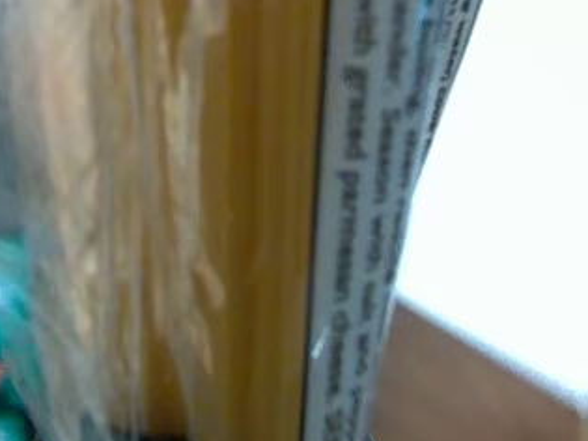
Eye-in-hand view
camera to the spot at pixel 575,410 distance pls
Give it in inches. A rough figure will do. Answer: The spot at pixel 575,410 sits about 31 in away.
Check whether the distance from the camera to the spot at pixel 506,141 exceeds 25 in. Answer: no
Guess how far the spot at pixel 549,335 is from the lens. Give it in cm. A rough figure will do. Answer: The spot at pixel 549,335 sits about 71 cm away.
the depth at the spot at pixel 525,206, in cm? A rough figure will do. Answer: Its depth is about 55 cm.
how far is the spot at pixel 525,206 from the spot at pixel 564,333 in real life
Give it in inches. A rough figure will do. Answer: Roughly 9 in in a straight line.
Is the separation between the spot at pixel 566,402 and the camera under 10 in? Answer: no
